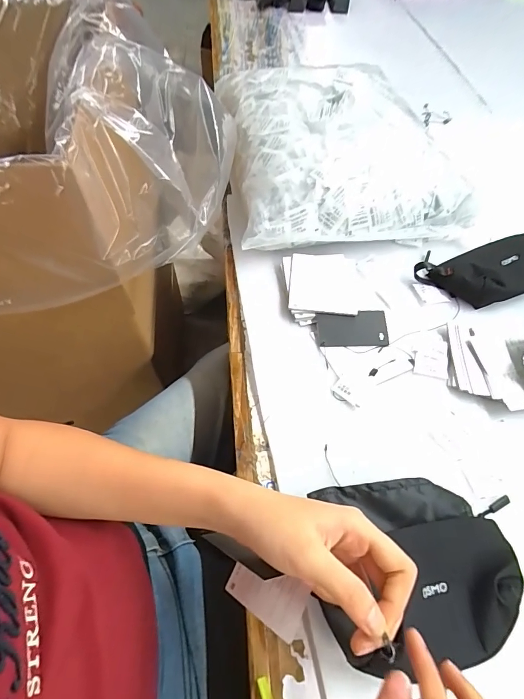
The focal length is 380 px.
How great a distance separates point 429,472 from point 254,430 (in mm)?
194

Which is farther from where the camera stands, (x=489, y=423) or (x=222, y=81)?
(x=222, y=81)

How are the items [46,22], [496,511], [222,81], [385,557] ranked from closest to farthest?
[385,557] → [496,511] → [46,22] → [222,81]

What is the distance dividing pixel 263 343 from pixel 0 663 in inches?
14.70

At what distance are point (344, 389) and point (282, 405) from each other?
3.03 inches

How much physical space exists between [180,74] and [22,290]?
0.444 metres

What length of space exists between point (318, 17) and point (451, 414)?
68.85 inches

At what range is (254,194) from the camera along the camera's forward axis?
0.561 meters

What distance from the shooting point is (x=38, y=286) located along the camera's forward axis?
1.549ft

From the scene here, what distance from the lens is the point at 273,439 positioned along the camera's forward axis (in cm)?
41.8

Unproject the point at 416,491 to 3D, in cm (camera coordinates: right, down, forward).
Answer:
(14.6, 13.4, 35.6)

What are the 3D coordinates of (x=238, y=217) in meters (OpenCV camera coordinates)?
(-0.037, -0.211, 0.604)

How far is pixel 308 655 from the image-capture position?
0.321m

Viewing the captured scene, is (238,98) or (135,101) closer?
(135,101)

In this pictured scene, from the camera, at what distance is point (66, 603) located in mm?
243

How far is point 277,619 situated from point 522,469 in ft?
1.020

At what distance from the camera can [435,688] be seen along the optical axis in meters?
0.206

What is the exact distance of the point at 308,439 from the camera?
419mm

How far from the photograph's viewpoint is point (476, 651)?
30.3 centimetres

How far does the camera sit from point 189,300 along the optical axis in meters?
1.375

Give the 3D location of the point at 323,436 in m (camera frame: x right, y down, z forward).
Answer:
(0.069, 0.098, 0.421)

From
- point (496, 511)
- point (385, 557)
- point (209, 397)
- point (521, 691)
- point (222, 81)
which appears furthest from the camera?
point (222, 81)

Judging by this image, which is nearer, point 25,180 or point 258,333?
point 25,180
